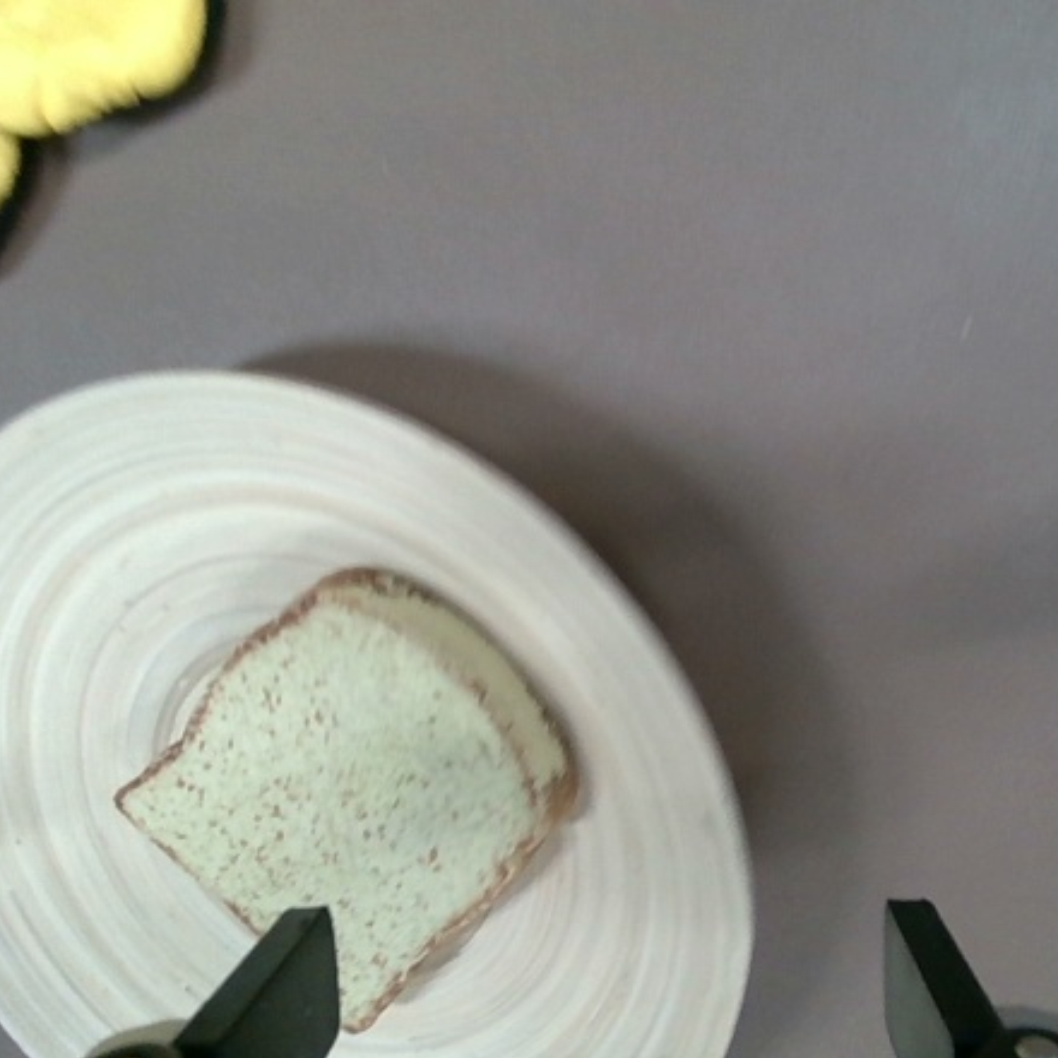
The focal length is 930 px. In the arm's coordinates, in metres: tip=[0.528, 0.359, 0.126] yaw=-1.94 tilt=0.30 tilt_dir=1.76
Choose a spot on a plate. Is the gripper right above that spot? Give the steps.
Plate: at (133, 522)
Where the gripper would land: (736, 671)
Error right in the image ≈ -0.181 m
Error up in the image ≈ 0.044 m
Image right, in the arm's axes = (cos(yaw), sin(yaw)) = (cos(-1.94), sin(-1.94)) = (-0.361, -0.933)
Image up, in the arm's axes = (-sin(yaw), cos(yaw)) = (0.933, -0.361)
Move = error right × image right + error up × image up = -0.181 × (-0.361, -0.933) + 0.044 × (0.933, -0.361) = (0.106, 0.153) m
Target = tip + move = (0.528, 0.359) + (0.106, 0.153) = (0.634, 0.512) m
Distance to move = √(0.106² + 0.153²) = 0.186 m
Lined up (within 0.02 m)? 0.186 ≥ 0.02, so no
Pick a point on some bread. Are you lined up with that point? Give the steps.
Bread: at (369, 768)
Where the gripper would land: (736, 671)
Error right in the image ≈ -0.105 m
Error up in the image ≈ -0.028 m
Image right, in the arm's axes = (cos(yaw), sin(yaw)) = (cos(-1.94), sin(-1.94)) = (-0.361, -0.933)
Image up, in the arm's axes = (-sin(yaw), cos(yaw)) = (0.933, -0.361)
Move = error right × image right + error up × image up = -0.105 × (-0.361, -0.933) + (-0.028) × (0.933, -0.361) = (0.012, 0.108) m
Target = tip + move = (0.528, 0.359) + (0.012, 0.108) = (0.540, 0.467) m
Distance to move = √(0.012² + 0.108²) = 0.109 m
Lined up (within 0.02 m)? 0.109 ≥ 0.02, so no
